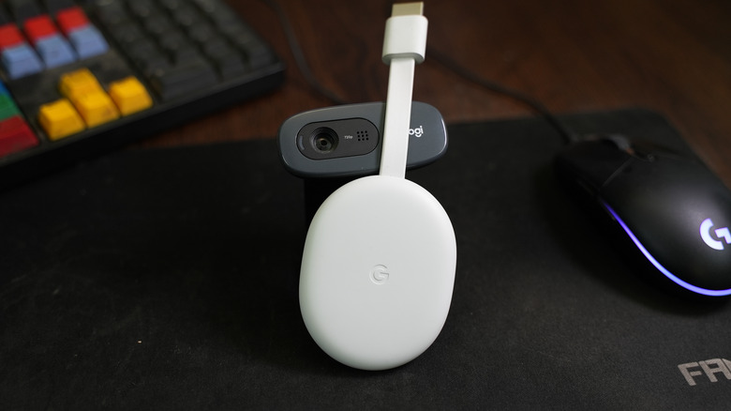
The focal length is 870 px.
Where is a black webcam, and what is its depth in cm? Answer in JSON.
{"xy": [352, 144], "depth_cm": 35.5}
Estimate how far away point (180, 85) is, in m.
0.448
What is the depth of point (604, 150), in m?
0.423
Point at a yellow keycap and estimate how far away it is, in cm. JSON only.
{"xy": [60, 119], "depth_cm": 42.0}
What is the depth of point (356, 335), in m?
0.348
